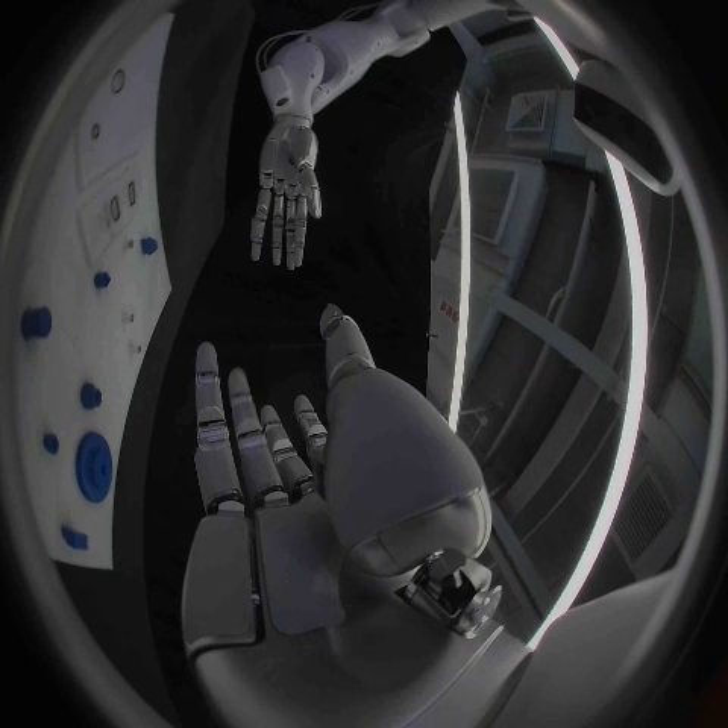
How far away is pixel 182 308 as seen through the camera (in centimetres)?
36.8

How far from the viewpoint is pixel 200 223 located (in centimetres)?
40.3
